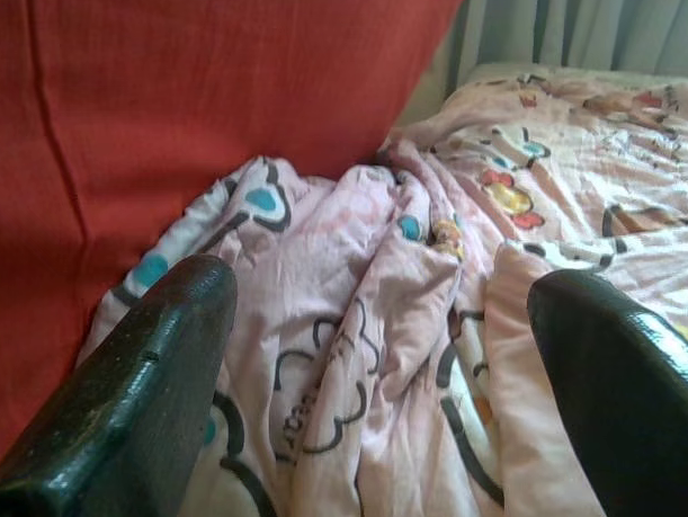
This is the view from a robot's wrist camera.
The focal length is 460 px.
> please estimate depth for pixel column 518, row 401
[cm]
About 32.1 cm.
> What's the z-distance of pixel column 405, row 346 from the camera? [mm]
About 366 mm.
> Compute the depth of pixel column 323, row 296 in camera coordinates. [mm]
About 358 mm.
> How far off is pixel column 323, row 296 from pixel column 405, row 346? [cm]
About 7.8 cm.
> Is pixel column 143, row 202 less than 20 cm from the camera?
No.
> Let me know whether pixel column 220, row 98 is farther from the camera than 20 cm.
Yes.
